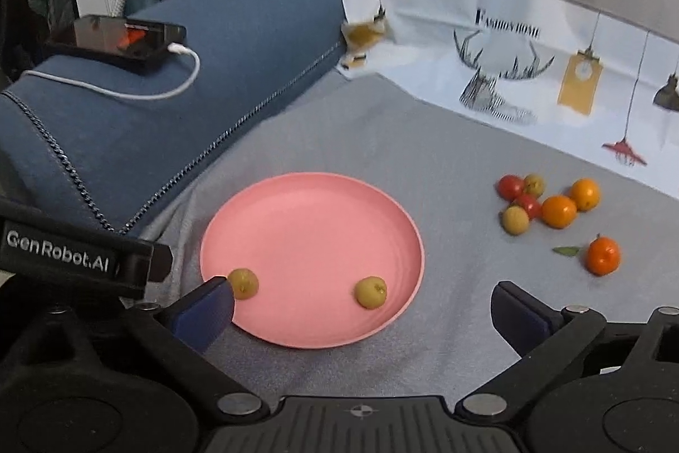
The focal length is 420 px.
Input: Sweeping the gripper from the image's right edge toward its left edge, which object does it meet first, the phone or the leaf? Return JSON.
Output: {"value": "the leaf"}
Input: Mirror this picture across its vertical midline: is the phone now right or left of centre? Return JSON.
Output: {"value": "right"}
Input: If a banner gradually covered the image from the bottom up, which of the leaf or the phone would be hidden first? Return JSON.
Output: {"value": "the leaf"}
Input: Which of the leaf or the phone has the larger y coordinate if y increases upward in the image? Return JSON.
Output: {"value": "the phone"}
